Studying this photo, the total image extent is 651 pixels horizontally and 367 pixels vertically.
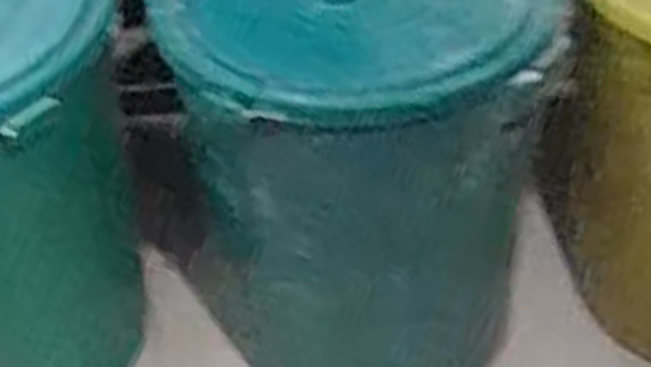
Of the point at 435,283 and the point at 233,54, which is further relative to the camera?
the point at 435,283

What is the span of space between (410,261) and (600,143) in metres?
0.260

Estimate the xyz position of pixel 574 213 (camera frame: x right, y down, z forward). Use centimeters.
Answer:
(30.3, 3.6, 152.6)

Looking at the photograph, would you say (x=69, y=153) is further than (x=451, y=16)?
Yes

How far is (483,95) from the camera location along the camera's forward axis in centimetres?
118.8

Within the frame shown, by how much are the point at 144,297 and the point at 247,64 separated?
0.507m

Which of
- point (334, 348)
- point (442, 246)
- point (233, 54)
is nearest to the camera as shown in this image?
point (233, 54)

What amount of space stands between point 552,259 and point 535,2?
0.473m

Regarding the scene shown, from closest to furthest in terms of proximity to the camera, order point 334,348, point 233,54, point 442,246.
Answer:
1. point 233,54
2. point 442,246
3. point 334,348

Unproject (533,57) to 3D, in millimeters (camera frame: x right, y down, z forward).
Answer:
(199, -120, 1192)

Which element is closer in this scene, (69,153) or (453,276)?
(453,276)

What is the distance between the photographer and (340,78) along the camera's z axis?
47.21 inches

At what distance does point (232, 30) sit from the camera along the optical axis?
123.0cm

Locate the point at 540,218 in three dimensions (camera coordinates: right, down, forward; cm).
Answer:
(26.7, 4.3, 156.0)

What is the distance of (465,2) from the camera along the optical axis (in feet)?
4.070

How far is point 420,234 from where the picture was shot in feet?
4.351

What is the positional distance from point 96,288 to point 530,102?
670 mm

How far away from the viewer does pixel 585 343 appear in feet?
5.196

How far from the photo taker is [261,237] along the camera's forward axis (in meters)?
1.379

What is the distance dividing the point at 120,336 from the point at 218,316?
0.135 m

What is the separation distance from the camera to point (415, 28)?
123.6 centimetres

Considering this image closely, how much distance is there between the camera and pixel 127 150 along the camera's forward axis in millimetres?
1591

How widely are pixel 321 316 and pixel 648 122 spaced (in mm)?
420
